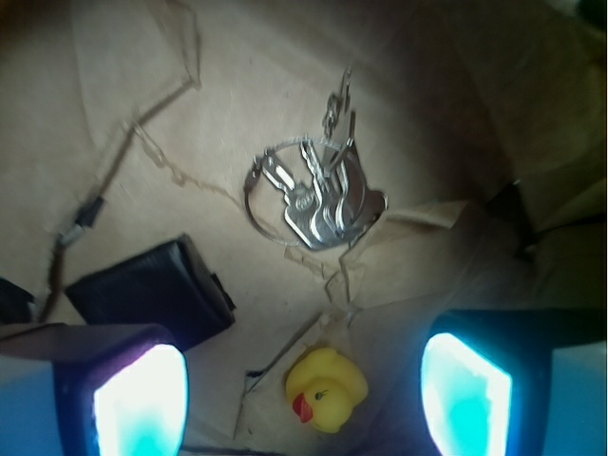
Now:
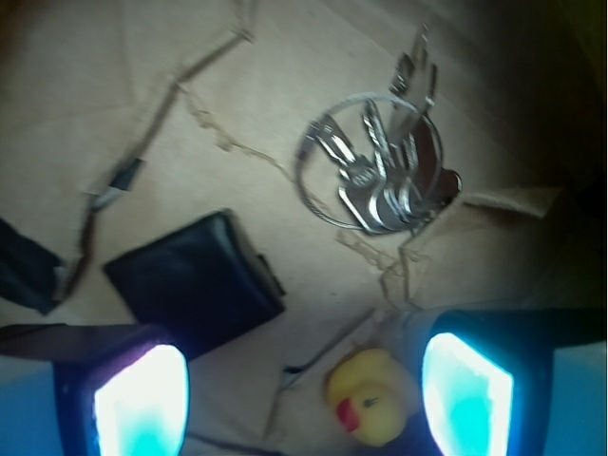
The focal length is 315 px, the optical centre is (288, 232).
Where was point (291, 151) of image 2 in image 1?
[239, 182]
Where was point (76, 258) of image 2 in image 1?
[45, 294]
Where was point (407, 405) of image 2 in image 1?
[353, 394]
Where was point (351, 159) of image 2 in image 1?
[292, 187]
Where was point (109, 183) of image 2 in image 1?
[74, 222]
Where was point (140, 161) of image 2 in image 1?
[102, 201]
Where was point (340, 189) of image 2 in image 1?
[285, 213]
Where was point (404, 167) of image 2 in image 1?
[338, 191]
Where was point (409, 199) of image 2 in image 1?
[343, 218]
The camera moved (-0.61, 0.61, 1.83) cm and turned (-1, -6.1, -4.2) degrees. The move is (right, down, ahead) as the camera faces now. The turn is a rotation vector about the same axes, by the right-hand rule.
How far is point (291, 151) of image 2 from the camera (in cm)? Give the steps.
Same point in image 1: (239, 182)
Lens distortion: small
Without the rotation = (239, 182) rotated by (1, 6.1, 4.2) degrees = (277, 175)
Shift in y = 175 - 151 = 24 px
Pixels from centre = 175 - 232 = -57 px
Depth = (focal length · move down - pixels from centre · move ahead) / shift = (315 · 0.61 - (-57) · 1.83) / 24 = (192.15 - (-104.31)) / 24 = 296.46 / 24 = 12.4 cm
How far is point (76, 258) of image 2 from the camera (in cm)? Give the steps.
Same point in image 1: (45, 294)
Lens distortion: too large to triangulate
Depth ≈ 12.0 cm
